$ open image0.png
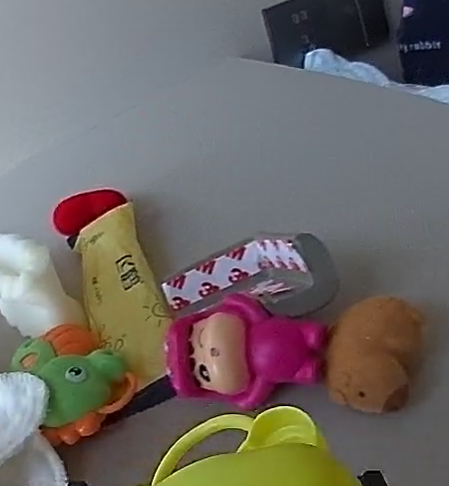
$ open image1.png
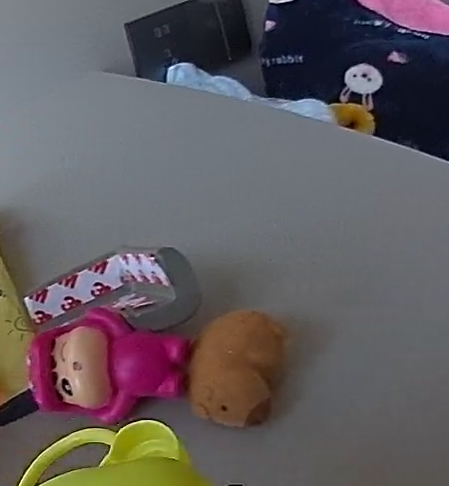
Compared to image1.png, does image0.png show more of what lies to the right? no
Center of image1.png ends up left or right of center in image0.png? right
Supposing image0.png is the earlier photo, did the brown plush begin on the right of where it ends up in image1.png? yes
